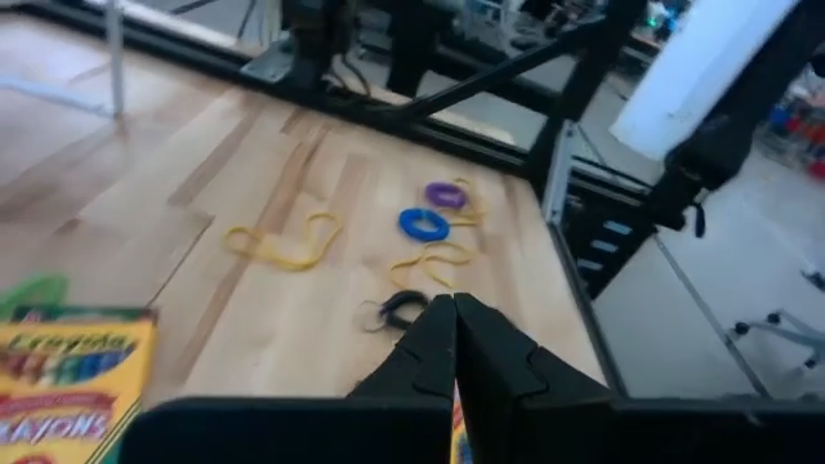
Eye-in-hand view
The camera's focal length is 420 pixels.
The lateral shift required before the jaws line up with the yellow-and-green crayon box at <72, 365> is 19.0 centimeters left.
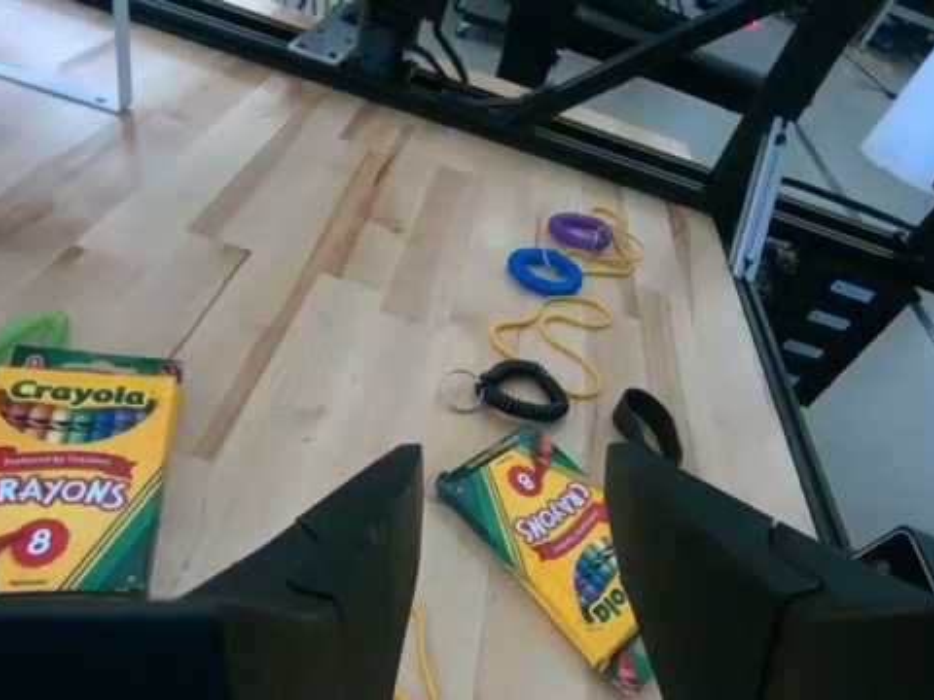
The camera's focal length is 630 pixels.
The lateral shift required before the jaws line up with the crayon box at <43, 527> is 16.3 centimeters left.
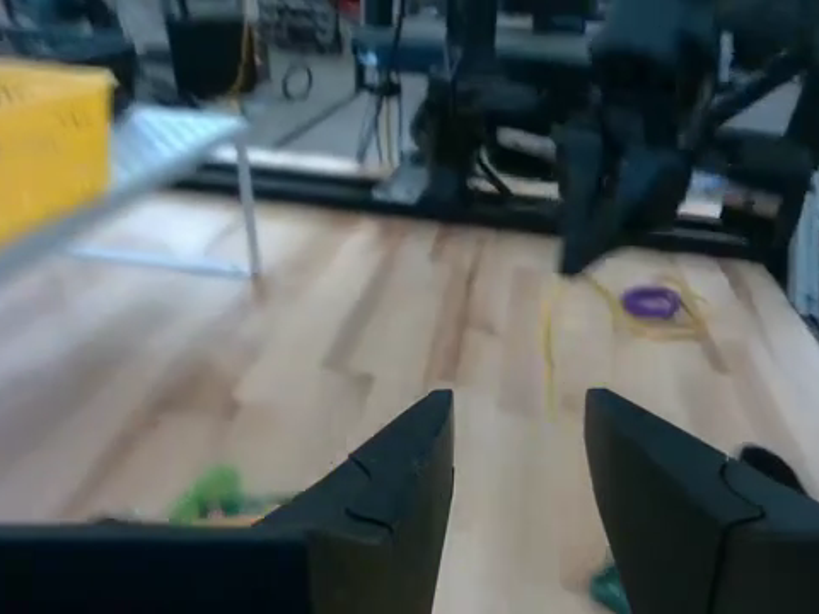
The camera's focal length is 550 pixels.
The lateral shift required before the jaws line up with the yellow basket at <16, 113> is 20.3 centimeters left.
